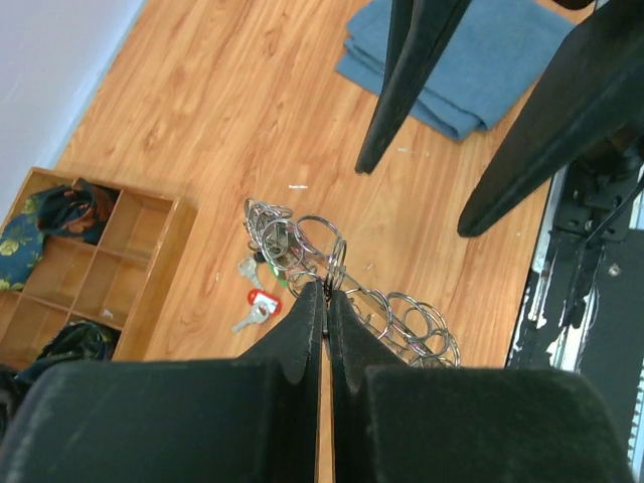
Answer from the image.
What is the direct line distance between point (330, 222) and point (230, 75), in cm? roughly 30.7cm
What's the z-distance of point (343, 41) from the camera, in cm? roughly 57.5cm
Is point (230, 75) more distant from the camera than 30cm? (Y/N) Y
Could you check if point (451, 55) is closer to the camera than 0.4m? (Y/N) N
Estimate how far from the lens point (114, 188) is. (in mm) roughly 524mm
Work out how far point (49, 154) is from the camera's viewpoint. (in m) roughly 0.630m
